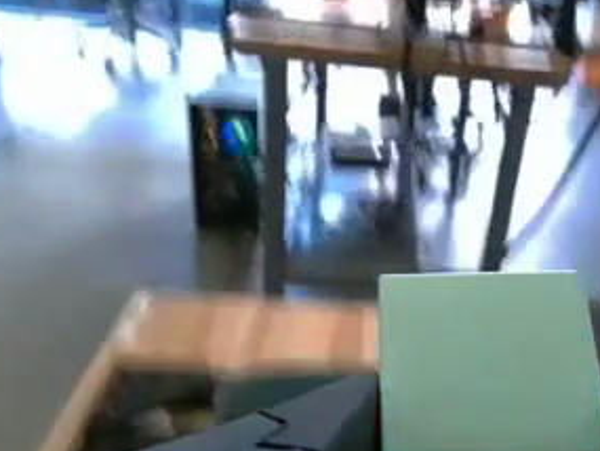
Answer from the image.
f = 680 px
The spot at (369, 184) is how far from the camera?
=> 100.6 in
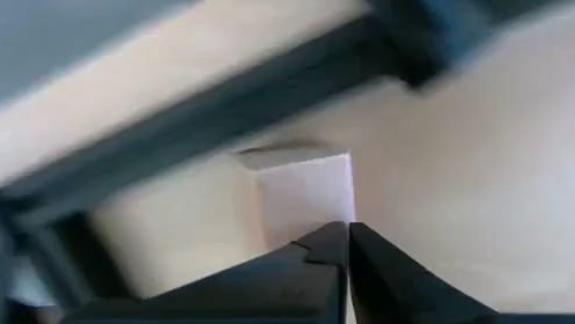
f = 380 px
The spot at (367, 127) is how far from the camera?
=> 5.0 in
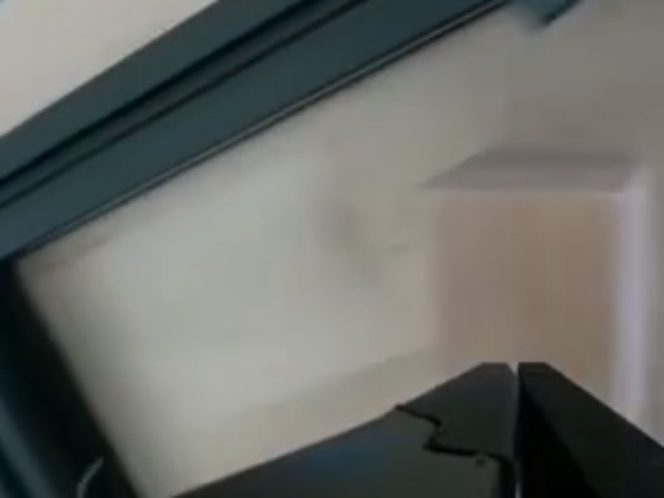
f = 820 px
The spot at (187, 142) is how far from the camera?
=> 5.7 in
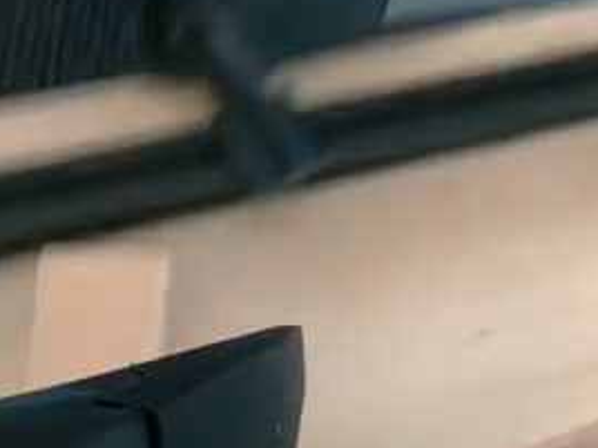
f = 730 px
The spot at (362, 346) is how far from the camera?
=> 8.3 in
